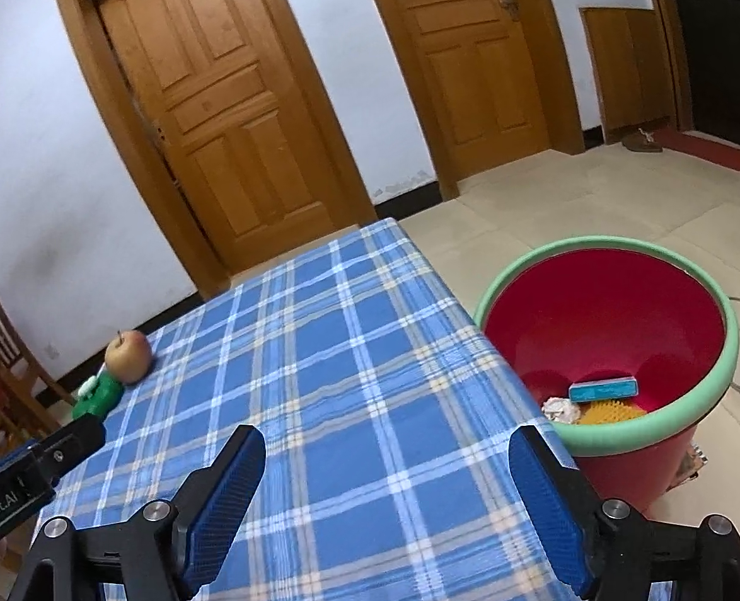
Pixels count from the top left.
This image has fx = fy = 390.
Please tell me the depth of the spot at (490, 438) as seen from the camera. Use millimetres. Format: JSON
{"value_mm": 218}

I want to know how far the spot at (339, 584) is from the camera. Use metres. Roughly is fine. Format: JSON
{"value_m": 0.17}

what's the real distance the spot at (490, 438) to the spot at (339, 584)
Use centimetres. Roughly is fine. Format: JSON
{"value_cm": 12}

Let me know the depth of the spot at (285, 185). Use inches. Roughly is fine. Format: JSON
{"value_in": 78}

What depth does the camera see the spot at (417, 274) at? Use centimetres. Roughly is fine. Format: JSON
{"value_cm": 40}

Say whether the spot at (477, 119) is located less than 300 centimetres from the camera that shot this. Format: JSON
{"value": true}

